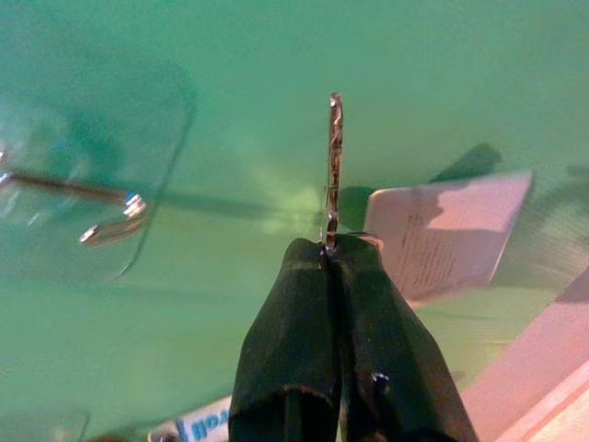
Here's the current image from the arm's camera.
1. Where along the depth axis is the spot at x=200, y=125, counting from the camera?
Roughly 78 mm.
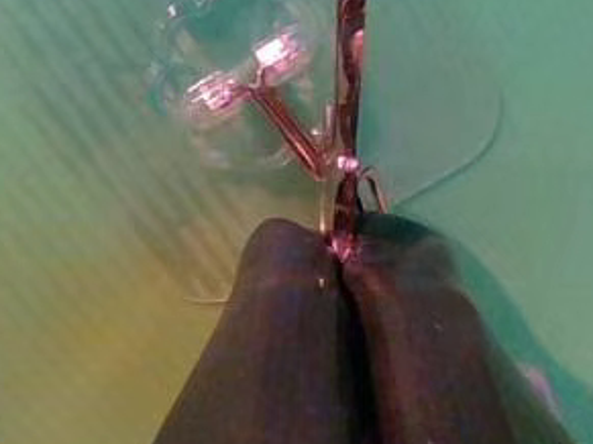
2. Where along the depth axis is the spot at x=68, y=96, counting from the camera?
Roughly 107 mm.
